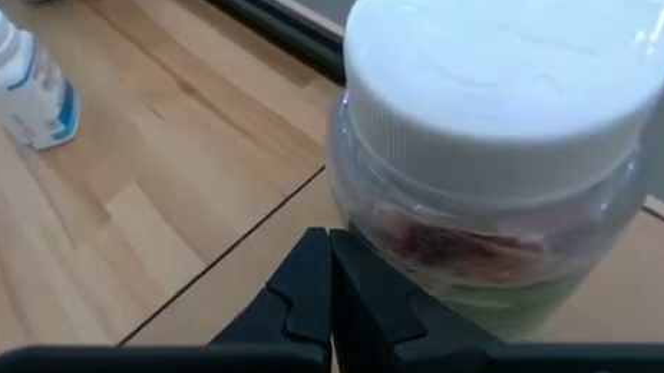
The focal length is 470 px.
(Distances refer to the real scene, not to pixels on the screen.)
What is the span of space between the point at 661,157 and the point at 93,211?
1284mm

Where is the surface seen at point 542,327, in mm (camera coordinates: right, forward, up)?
(68, 161, -46)

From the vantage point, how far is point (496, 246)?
8.8cm

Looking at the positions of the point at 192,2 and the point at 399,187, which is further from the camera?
the point at 192,2

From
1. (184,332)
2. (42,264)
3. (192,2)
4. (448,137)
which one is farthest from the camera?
(192,2)

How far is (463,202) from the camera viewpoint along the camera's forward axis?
82mm

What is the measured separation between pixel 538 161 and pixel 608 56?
0.064 ft

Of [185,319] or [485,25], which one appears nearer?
[485,25]

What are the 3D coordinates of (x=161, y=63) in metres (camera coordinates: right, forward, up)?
(-0.125, 0.326, 0.090)

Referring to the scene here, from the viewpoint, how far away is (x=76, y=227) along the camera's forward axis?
0.259 meters

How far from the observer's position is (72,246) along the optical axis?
0.253 m

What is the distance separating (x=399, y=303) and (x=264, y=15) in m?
0.284

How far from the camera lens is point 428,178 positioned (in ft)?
0.264

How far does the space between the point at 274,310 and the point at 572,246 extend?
0.058m

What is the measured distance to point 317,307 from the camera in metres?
0.069

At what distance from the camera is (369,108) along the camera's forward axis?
0.260ft

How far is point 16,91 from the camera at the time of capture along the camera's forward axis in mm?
255

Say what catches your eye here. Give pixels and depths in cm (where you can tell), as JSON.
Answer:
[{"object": "clear bottle", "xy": [506, 121]}, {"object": "white-capped bottle", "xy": [13, 76], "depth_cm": 24.9}]
